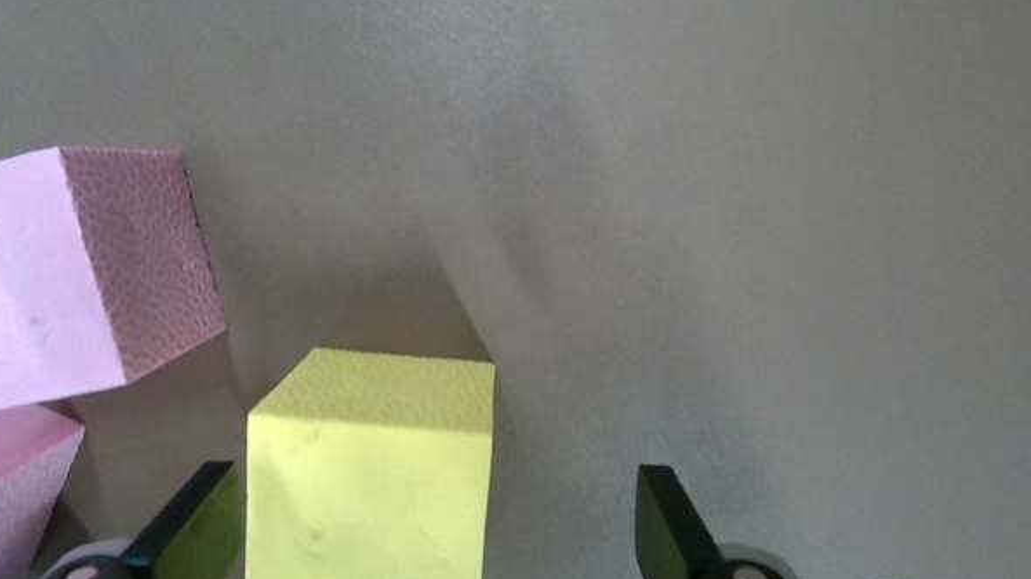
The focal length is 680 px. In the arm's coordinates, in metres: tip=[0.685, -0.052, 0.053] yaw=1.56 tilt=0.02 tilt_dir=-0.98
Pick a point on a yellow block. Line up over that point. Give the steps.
Yellow block: at (367, 447)
Where the gripper would land: (437, 502)
Gap right in the picture ≈ -0.016 m
Gap up in the picture ≈ 0.014 m
Picture right, in the arm's axes = (cos(yaw), sin(yaw)) = (cos(1.56), sin(1.56)) = (0.011, 1.000)
Picture up, in the arm's axes = (-sin(yaw), cos(yaw)) = (-1.000, 0.011)
Move = gap right · picture right + gap up · picture up = -0.016 · (0.011, 1.000) + 0.014 · (-1.000, 0.011) = (-0.014, -0.016) m
New position = tip + move = (0.685, -0.052) + (-0.014, -0.016) = (0.671, -0.068) m
Length of the move = √((-0.014)² + (-0.016)²) = 0.021 m
Already lined up (within 0.02 m)? 0.021 ≥ 0.02, so no
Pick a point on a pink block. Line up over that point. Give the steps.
Pink block: at (66, 282)
Where the gripper would land: (437, 502)
Gap right in the picture ≈ -0.089 m
Gap up in the picture ≈ 0.055 m
Picture right, in the arm's axes = (cos(yaw), sin(yaw)) = (cos(1.56), sin(1.56)) = (0.011, 1.000)
Picture up, in the arm's axes = (-sin(yaw), cos(yaw)) = (-1.000, 0.011)
Move = gap right · picture right + gap up · picture up = -0.089 · (0.011, 1.000) + 0.055 · (-1.000, 0.011) = (-0.056, -0.088) m
New position = tip + move = (0.685, -0.052) + (-0.056, -0.088) = (0.629, -0.140) m
Length of the move = √((-0.056)² + (-0.088)²) = 0.104 m
Already lined up (within 0.02 m)? 0.104 ≥ 0.02, so no
